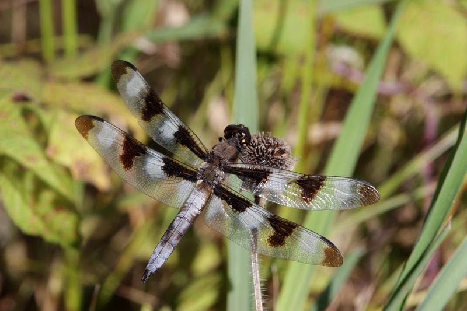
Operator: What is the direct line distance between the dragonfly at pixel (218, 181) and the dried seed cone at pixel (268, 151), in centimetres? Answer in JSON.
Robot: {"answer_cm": 2.4}
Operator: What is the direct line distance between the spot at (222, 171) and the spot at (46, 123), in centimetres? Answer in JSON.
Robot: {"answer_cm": 5.4}
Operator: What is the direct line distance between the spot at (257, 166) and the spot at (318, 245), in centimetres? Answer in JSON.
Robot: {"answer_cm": 2.7}
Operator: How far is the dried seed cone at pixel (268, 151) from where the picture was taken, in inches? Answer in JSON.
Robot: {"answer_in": 8.0}
